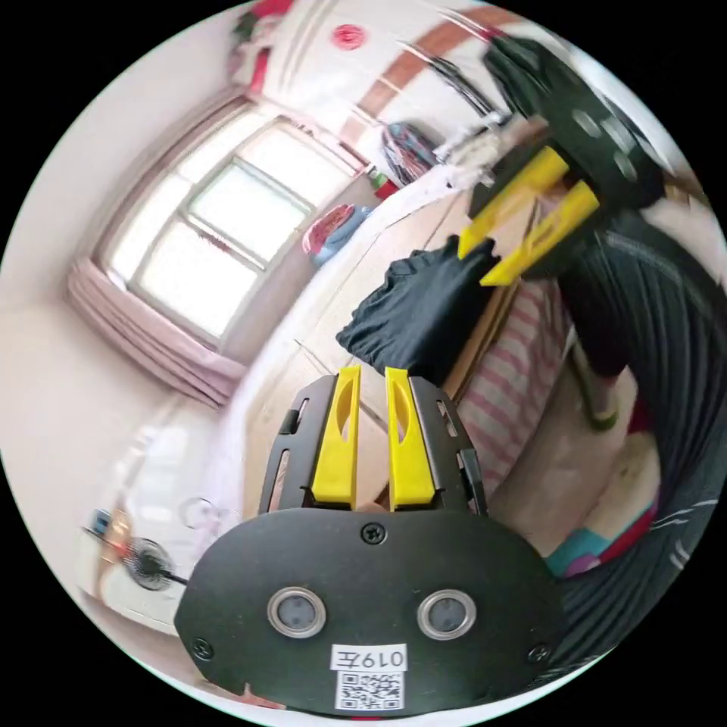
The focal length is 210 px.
Of the spot at pixel (312, 248) and the spot at pixel (367, 261), which has the smaller depth? spot at pixel (367, 261)
How far apart are the spot at pixel (341, 310) and the spot at pixel (312, 248) in real space, point to point, in metres? Number only. 2.69
The spot at pixel (317, 194) is how far from the camera, in metres? Number only. 4.25
Looking at this photo, would you say the spot at pixel (282, 310) is nearer to the camera than the spot at pixel (341, 310)? (yes/no) no
Of the spot at pixel (400, 255) and the spot at pixel (246, 353), which sits deeper in the scene? spot at pixel (246, 353)
Kindly provide the distance between the spot at pixel (400, 255) and the spot at pixel (367, 261). Answer in metres. Number only. 0.58
